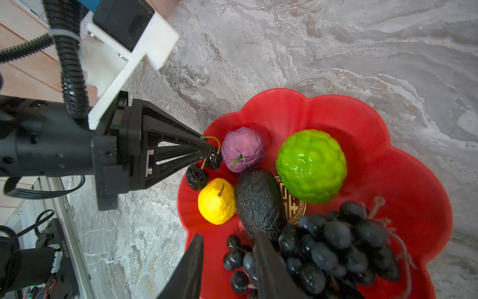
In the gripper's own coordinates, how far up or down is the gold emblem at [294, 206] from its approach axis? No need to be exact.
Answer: Move the gripper 7 centimeters down.
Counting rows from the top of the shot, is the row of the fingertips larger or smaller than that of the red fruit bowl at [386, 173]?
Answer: The row number is larger for the fingertips.
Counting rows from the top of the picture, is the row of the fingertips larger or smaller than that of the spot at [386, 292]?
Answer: The row number is smaller for the fingertips.
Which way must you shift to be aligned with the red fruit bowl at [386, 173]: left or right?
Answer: Right.
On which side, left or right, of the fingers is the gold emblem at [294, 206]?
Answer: Right.
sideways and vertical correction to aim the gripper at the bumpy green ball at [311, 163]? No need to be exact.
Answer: Right: 8 centimeters, then up: 1 centimeter.
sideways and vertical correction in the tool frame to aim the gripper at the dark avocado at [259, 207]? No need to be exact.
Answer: Shift 4 centimeters right and 5 centimeters down.
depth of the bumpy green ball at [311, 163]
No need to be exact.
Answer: 15 centimeters.
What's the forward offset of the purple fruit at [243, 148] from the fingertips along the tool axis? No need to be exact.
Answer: 12 centimeters.
